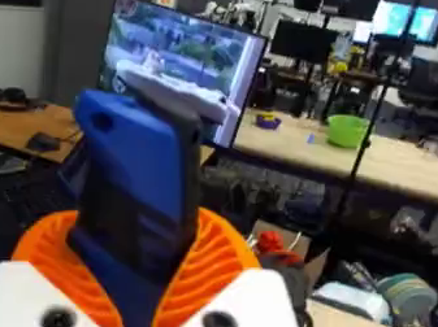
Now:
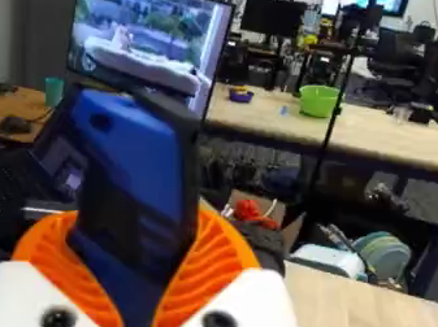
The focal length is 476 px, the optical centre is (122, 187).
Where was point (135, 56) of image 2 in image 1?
[166, 82]
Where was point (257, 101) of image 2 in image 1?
[285, 129]
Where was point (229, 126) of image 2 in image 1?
[255, 151]
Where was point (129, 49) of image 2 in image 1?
[160, 75]
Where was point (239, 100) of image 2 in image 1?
[266, 126]
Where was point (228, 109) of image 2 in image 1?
[254, 135]
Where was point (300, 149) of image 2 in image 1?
[326, 179]
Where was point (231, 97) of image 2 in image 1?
[259, 123]
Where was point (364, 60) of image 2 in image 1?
[395, 91]
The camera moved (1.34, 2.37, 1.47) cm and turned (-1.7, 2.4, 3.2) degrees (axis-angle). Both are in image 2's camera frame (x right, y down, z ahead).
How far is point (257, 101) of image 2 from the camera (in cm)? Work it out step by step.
In image 1: (285, 129)
Lens distortion: small
Corrected for the turn = (285, 129) rotated by (1.7, -2.4, -3.2) degrees = (260, 107)
Parallax in y = 107 − 101 = 6 px, too small to triangulate
Estimated depth ≈ 242.8 cm
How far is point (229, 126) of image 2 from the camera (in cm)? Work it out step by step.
In image 1: (255, 151)
Lens distortion: small
Corrected for the turn = (255, 151) rotated by (1.7, -2.4, -3.2) degrees = (232, 130)
Parallax in y = 130 − 126 = 4 px, too small to triangulate
Estimated depth ≈ 201.4 cm
